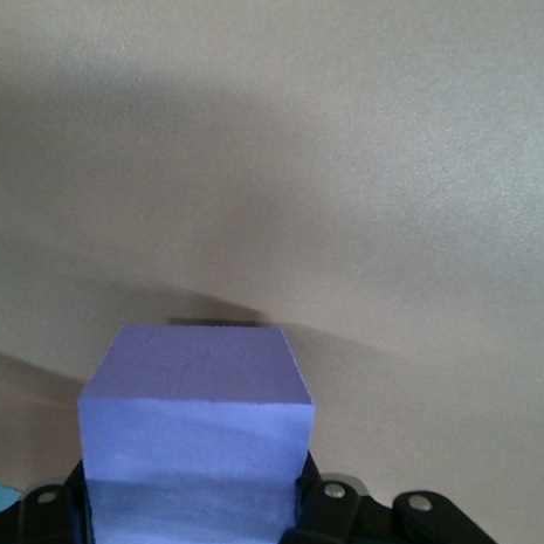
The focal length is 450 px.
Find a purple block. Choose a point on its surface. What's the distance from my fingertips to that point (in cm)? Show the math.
Where the fingertips would meet: pixel (200, 447), depth ≈ 16.4 cm
Purple block: pixel (197, 412), depth ≈ 11.2 cm
Forward = object depth - fingertip depth = 11.2 - 16.4 = -5.2 cm
Right of the fingertips ≈ 0.3 cm
Down from the fingertips ≈ -2.8 cm
Straight-line distance = √(forward² + right² + down²) = √((-5.2)² + 0.3² + (-2.8)²) = 5.9 cm
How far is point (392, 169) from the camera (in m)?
0.162
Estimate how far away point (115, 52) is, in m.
0.163
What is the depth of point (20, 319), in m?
0.200
